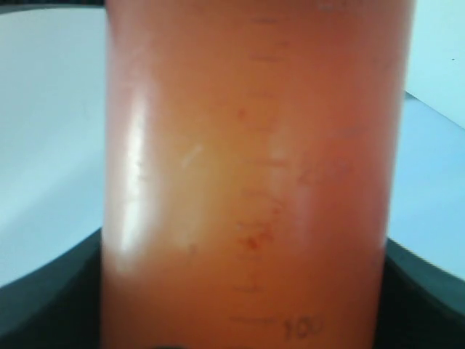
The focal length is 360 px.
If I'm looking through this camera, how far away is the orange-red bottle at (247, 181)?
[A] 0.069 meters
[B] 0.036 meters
A

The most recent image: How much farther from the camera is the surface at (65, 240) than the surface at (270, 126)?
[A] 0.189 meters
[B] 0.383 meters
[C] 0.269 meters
B

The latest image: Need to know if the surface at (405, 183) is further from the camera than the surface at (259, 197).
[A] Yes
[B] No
A

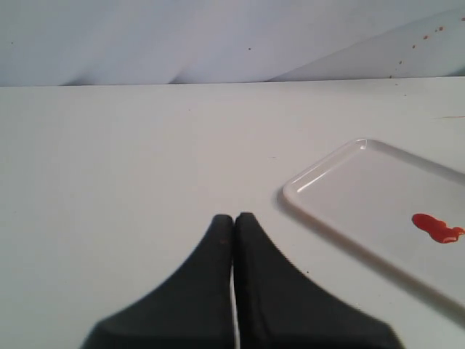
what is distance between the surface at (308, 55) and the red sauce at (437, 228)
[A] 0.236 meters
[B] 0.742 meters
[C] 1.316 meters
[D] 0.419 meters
D

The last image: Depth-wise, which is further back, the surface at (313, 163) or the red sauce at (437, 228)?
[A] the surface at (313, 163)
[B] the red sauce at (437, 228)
A

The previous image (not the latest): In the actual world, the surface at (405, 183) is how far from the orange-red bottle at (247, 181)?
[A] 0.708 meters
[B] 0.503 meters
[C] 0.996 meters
B

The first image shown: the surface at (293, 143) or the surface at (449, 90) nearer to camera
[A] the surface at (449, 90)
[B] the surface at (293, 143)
B

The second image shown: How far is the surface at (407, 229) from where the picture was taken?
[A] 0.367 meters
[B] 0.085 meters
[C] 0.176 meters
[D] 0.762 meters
A

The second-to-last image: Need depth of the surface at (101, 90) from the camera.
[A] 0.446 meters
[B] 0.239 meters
A

